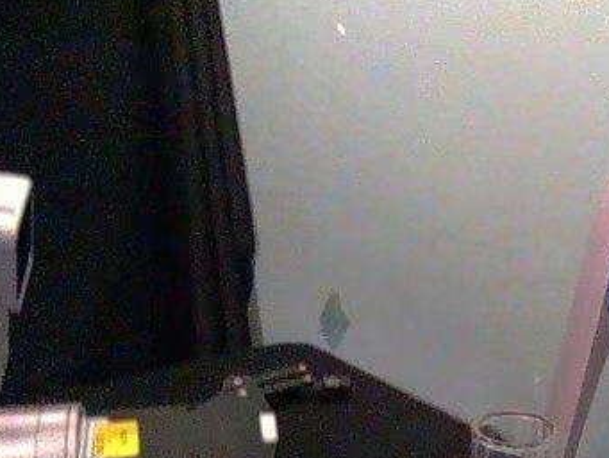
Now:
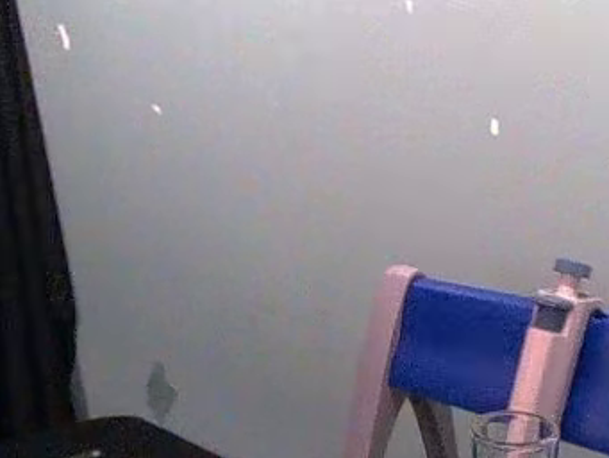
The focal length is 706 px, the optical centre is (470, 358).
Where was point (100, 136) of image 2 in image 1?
[281, 66]
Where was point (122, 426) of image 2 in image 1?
[299, 352]
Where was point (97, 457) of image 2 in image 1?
[304, 371]
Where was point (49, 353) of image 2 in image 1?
[230, 283]
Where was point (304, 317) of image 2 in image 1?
[488, 244]
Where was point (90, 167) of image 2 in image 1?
[270, 98]
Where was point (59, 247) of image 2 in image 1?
[240, 180]
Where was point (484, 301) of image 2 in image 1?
out of view
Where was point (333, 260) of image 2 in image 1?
[523, 183]
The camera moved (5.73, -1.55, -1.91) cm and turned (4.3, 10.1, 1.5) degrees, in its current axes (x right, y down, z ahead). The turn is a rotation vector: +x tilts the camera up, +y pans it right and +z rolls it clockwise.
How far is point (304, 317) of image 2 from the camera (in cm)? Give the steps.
In image 1: (488, 244)
Lens distortion: small
Without the rotation = (488, 244) rotated by (-4.3, -10.1, -1.5) degrees = (361, 298)
Shift in x = 361 - 304 = 57 px
Pixels from centre = 361 - 470 = -109 px
Depth = (focal length × move right - pixels from centre × move ahead) / shift = (706 × 5.73 - (-109) × (-1.91)) / 57 = (4045.38 - 208.19) / 57 = 3837.19 / 57 = 67.3 cm
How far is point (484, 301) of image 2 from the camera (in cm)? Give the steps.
In image 1: out of view, so can't triangulate
Depth by eye ≈ 39.8 cm
